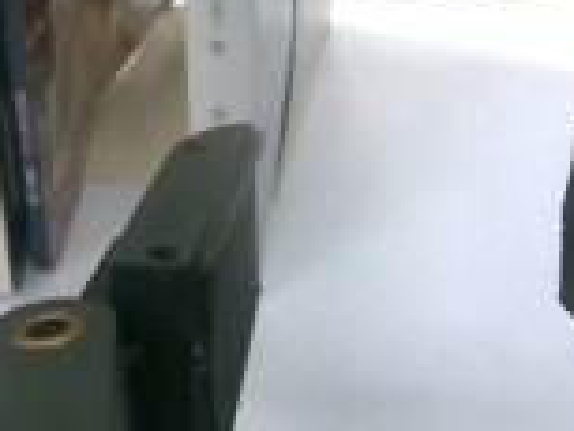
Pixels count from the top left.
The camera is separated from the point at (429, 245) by 26.9 cm.
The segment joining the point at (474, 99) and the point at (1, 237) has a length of 19.5 cm.
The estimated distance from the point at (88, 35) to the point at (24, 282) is 8.4 cm.
